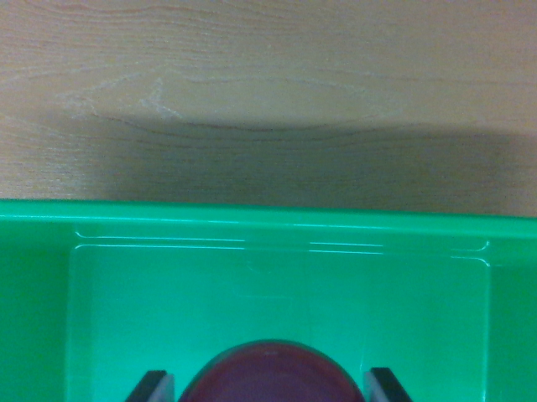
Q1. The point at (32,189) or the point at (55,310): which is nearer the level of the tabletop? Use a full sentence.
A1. Of the point at (32,189) and the point at (55,310), the point at (32,189) is lower.

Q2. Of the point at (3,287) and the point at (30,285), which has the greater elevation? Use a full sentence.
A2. Of the point at (3,287) and the point at (30,285), the point at (3,287) is higher.

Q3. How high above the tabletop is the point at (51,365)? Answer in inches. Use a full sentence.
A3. The point at (51,365) is 1 in above the tabletop.

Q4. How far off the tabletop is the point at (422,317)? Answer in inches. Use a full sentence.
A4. Relative to the tabletop, the height of the point at (422,317) is 0 in.

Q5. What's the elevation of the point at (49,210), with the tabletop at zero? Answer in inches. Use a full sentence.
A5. Relative to the tabletop, the height of the point at (49,210) is 5 in.

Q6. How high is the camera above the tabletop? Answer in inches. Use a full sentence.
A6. The camera is 17 in above the tabletop.

